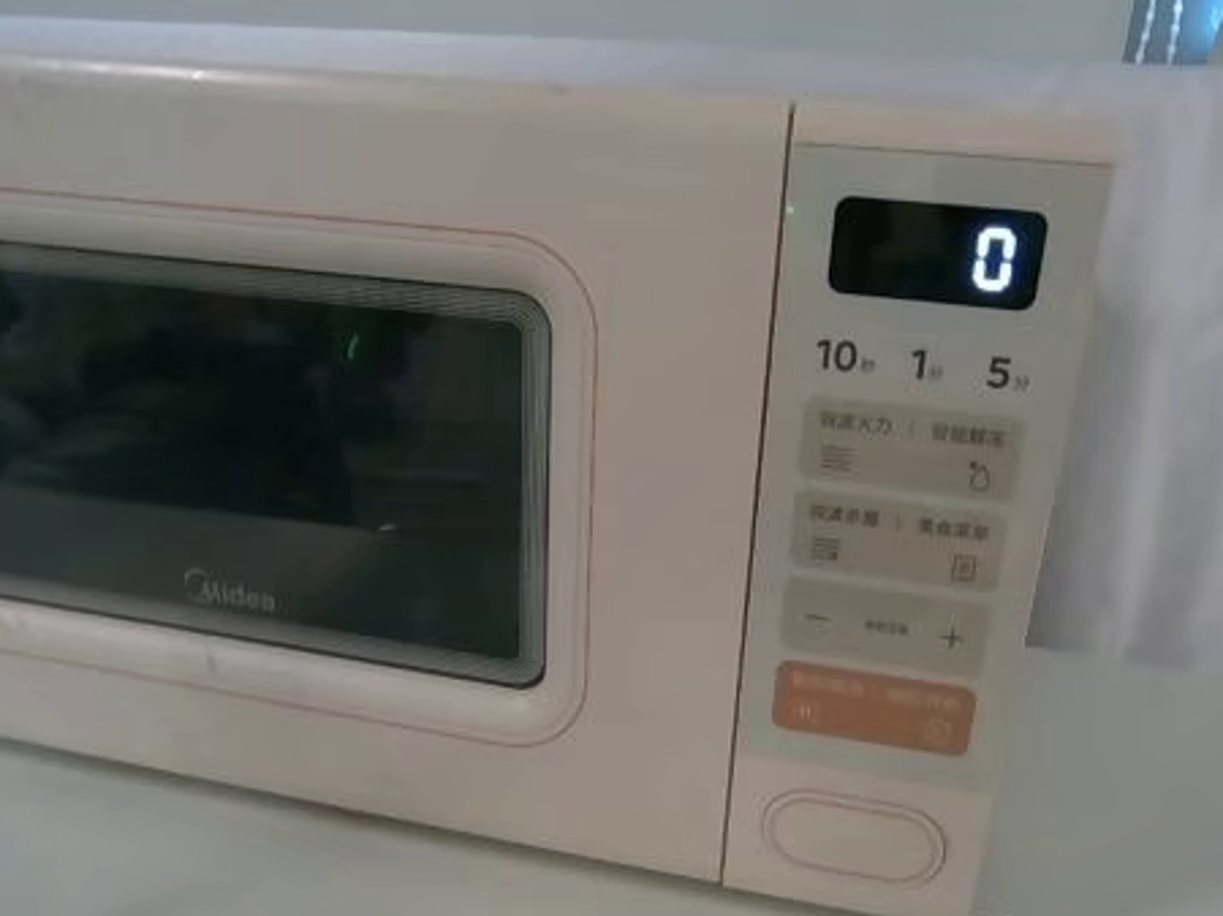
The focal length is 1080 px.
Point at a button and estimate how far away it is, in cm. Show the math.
Position in the image: (854, 621)
Endpoints: (784, 611), (985, 642)
Apparent size = √((985 - 784)² + (642 - 611)²) = 203 px
Physical size ≈ 5.8 cm
Distance from the camera = focal length · physical size / apparent size = 1080 · 5.8 / 203 = 30.9 cm
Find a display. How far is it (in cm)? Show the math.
Position in the image: (952, 254)
Endpoints: (834, 245), (1042, 262)
Apparent size = √((1042 - 834)² + (262 - 245)²) = 209 px
Physical size ≈ 5.2 cm
Distance from the camera = focal length · physical size / apparent size = 1080 · 5.2 / 209 = 26.9 cm
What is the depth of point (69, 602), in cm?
37.6
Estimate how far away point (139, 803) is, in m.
0.39
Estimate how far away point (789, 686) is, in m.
0.32
